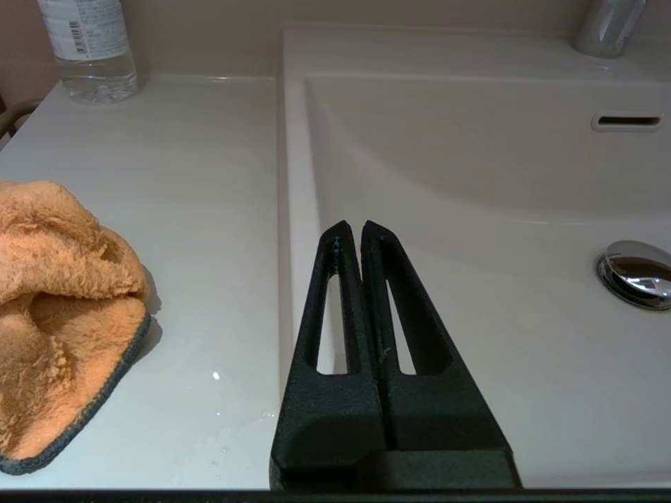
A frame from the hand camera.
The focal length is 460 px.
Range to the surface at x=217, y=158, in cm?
38.4 cm.

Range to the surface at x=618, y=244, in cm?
37.7 cm.

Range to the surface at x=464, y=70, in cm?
40.5 cm.

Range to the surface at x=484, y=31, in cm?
47.8 cm.

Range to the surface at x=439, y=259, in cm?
35.7 cm.

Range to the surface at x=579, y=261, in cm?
37.0 cm.

